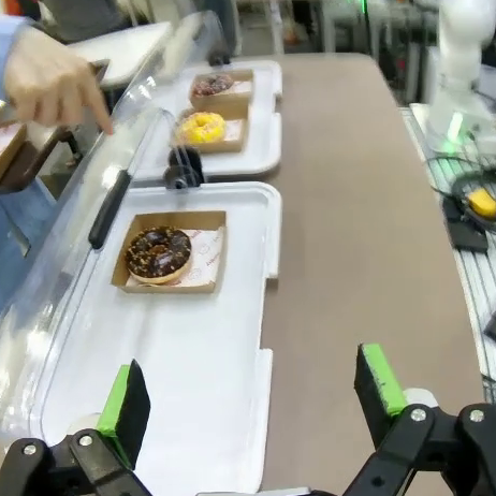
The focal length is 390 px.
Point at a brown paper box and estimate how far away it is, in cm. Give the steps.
Position in the image: (209, 221)
Endpoints: (119, 251), (225, 251)
Span in pixels = 225 - 119 = 106 px
Physical span ≈ 14.9 cm
Distance from the camera = focal length * physical span / span in pixels = 390 * 14.9 / 106 = 54.8 cm
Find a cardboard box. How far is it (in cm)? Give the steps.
Position in the image: (207, 262)
Endpoints: (119, 252), (224, 252)
Span in pixels = 224 - 119 = 105 px
Physical span ≈ 14.7 cm
Distance from the camera = focal length * physical span / span in pixels = 390 * 14.7 / 105 = 54.6 cm
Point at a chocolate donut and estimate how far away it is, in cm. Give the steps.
Position in the image: (157, 254)
Endpoints: (125, 255), (190, 255)
Span in pixels = 190 - 125 = 65 px
Physical span ≈ 9.1 cm
Distance from the camera = focal length * physical span / span in pixels = 390 * 9.1 / 65 = 54.6 cm
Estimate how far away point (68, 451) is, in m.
0.097
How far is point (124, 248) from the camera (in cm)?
54.1
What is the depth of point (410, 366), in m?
0.391
